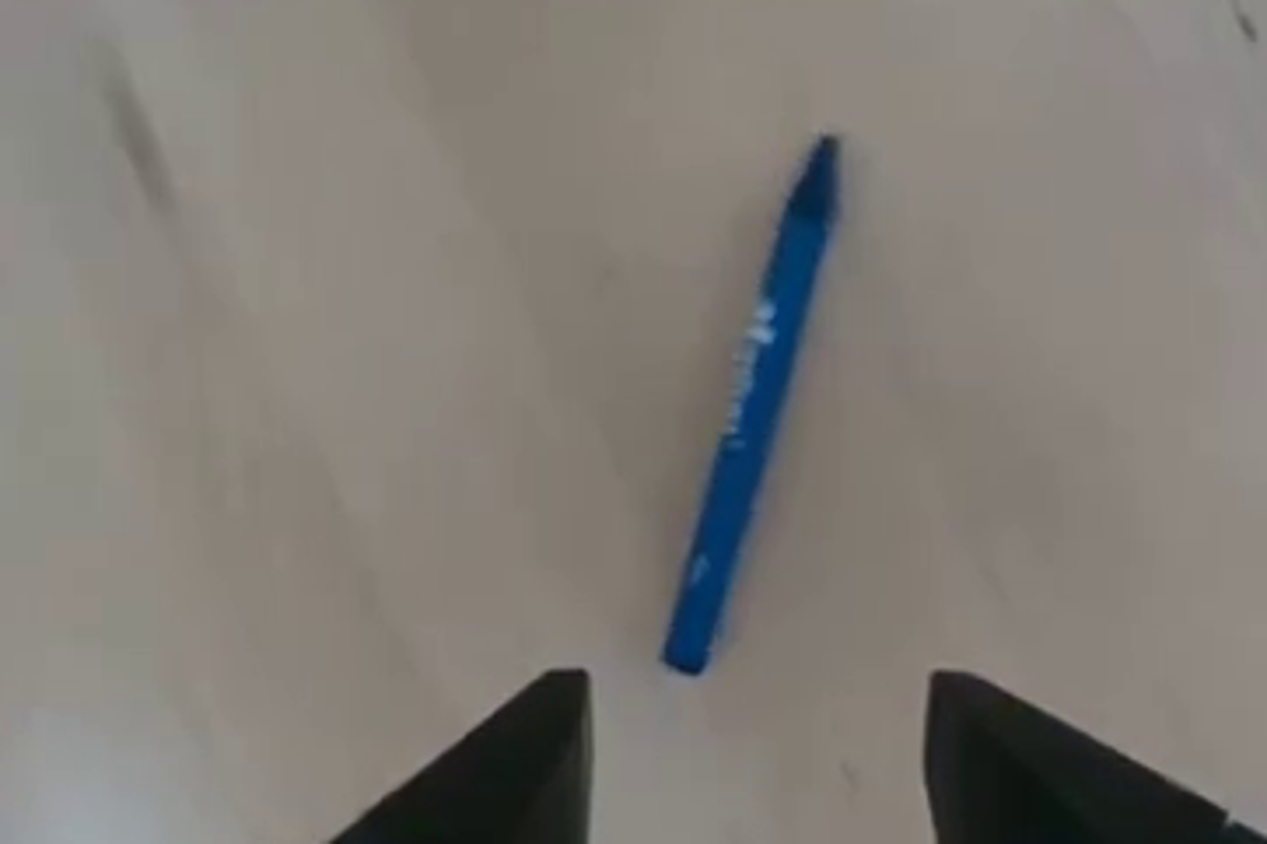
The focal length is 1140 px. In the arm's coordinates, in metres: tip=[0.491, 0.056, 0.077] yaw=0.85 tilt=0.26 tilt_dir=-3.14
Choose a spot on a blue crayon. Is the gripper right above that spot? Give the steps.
Blue crayon: pixel (754, 411)
Spot straight below the gripper: (805, 550)
Offset right in the image ≈ -0.008 m
Offset up in the image ≈ 0.023 m
Image right, in the arm's axes = (cos(yaw), sin(yaw)) = (cos(0.85), sin(0.85)) = (0.660, 0.751)
Image up, in the arm's axes = (-sin(yaw), cos(yaw)) = (-0.751, 0.660)
Move = offset right * image right + offset up * image up = -0.008 * (0.660, 0.751) + 0.023 * (-0.751, 0.660) = (-0.023, 0.009) m
Target = tip + move = (0.491, 0.056) + (-0.023, 0.009) = (0.468, 0.065) m
Length of the move = sqrt((-0.023)^2 + 0.009^2) = 0.025 m
Lined up (within 0.02 m)? 0.025 >= 0.02, so no
